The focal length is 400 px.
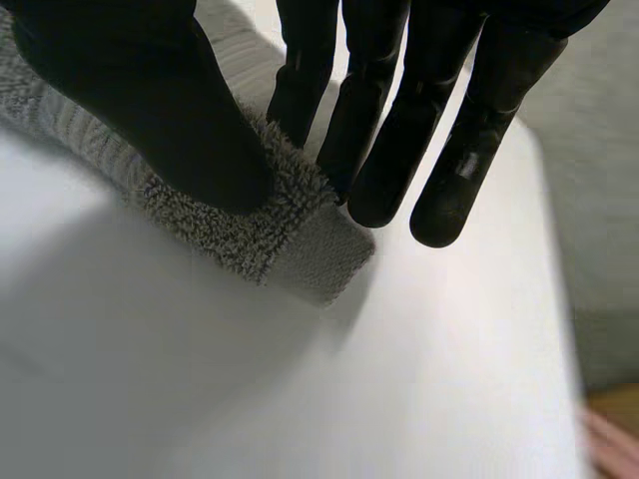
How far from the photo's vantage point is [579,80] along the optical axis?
1.882ft

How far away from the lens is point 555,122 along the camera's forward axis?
618 millimetres

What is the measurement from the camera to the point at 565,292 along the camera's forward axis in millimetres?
773

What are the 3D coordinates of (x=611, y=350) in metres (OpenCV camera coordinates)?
(0.608, 0.236, 0.801)

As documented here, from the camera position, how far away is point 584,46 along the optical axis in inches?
21.54

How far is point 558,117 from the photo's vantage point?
61.2 centimetres

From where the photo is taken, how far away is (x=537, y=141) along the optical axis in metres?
0.643

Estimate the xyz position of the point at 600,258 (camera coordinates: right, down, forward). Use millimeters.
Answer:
(522, 42, 714)

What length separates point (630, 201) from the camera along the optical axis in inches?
25.24

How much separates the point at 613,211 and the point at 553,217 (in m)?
0.088

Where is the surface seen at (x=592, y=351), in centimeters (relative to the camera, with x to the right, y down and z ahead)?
(58.1, 24.3, 81.8)

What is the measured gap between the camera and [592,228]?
689 mm

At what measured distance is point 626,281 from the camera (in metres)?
0.718
